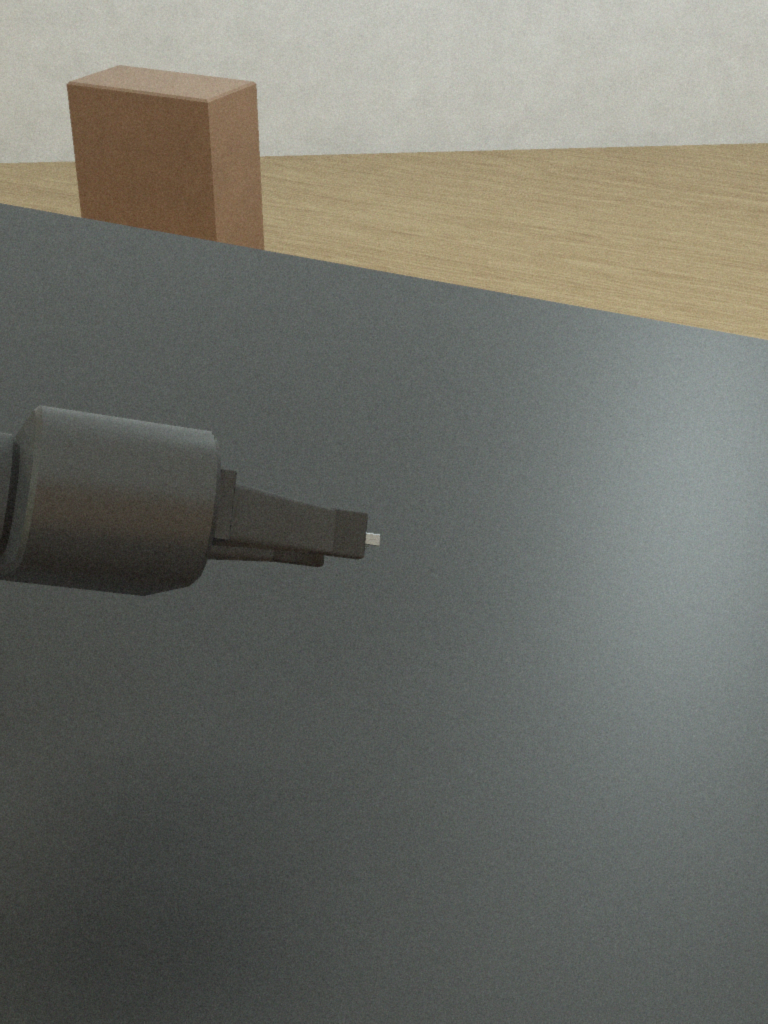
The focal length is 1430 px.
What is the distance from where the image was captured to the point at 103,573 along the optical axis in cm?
48.3

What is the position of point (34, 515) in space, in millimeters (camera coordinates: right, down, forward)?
(-112, 1, 459)

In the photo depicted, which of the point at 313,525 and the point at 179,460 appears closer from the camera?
the point at 179,460

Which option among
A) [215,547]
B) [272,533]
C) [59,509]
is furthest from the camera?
[215,547]

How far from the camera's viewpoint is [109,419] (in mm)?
482

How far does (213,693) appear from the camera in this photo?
2.064ft

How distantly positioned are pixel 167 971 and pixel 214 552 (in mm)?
162

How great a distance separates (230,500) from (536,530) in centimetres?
29.8

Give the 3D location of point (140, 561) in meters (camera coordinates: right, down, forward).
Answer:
(-0.081, 0.017, 0.477)

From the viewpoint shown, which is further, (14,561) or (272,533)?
(272,533)

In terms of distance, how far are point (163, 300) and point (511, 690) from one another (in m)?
0.52

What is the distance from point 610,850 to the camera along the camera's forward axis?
54.2 centimetres

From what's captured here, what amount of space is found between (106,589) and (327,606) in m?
0.15

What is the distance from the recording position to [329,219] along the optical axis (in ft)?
10.78

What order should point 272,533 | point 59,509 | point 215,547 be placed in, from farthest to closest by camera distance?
point 215,547
point 272,533
point 59,509

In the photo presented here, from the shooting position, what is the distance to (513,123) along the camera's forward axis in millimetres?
3752

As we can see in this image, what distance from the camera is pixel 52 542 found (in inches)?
18.31

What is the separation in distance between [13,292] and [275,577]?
1.486 ft

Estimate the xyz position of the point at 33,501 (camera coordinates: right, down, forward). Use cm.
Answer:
(-11.2, -0.3, 45.8)

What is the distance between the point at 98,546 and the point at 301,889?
15.3cm

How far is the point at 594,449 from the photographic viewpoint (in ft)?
2.73

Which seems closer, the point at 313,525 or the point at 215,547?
the point at 313,525

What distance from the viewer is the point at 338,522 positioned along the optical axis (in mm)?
533
